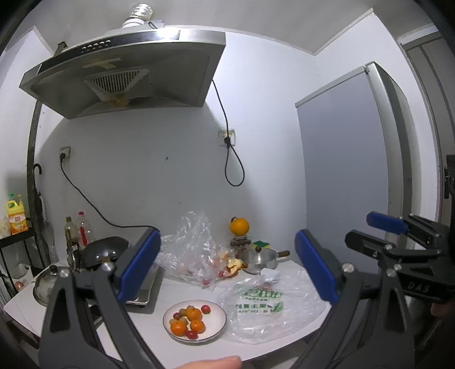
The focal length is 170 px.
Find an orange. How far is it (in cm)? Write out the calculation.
Position in the image: (239, 227)
Edges: (230, 225), (249, 228)
Size in pixels = sqrt((249 - 230)**2 + (228 - 225)**2) = 19 px
True size ~ 9.6 cm
Depth = focal length * true size / size in pixels = 170 * 9.6 / 19 = 85.9 cm
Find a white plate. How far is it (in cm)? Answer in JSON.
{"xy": [215, 320], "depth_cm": 37.7}
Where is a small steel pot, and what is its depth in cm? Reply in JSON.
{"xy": [258, 259], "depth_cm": 68.0}
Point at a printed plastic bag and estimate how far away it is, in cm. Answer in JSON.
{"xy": [264, 309], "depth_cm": 42.1}
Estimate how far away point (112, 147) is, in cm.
79.3
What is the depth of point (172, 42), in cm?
38.4
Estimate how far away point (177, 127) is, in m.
0.889
